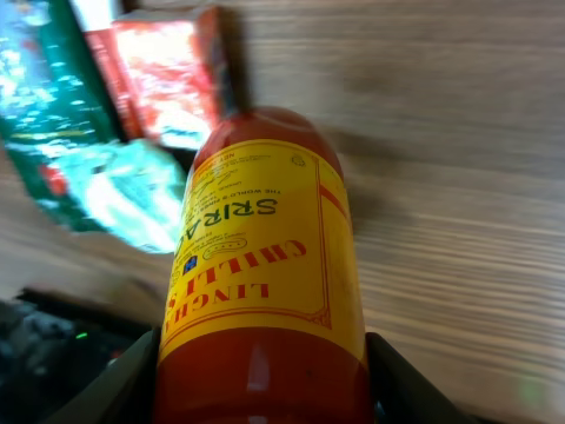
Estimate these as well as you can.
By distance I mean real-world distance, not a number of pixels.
How far is the spot at (150,95) away from the spot at (119,313)? Tell me briefly.
Answer: Somewhere around 35.8 centimetres.
Find the distance between the spot at (359,353) and the camera. Tell me briefly.
Answer: Roughly 7.9 centimetres.
From where this photo was taken, how far away is the spot at (118,405)? Tell me briefly.
Answer: Close to 5.9 centimetres.
Check whether the distance from the camera to the spot at (119,313) exceeds 65 centimetres. Write 1 for yes and 0 for no.
Answer: 0
Quick one: depth of the spot at (113,177)? Tell me briefly.
Answer: 23.1 centimetres, roughly.
what is distance of the spot at (150,95) to the camera
Tell me briefly.
Answer: Close to 21.1 centimetres.
How far away does the spot at (336,370) sit from the point where this was shot? Tell me briefly.
Answer: It's roughly 7.1 centimetres from the lens.
Calculate the distance from the spot at (359,353) to the spot at (113,177). Tell me briefly.
Answer: Straight line: 20.1 centimetres.
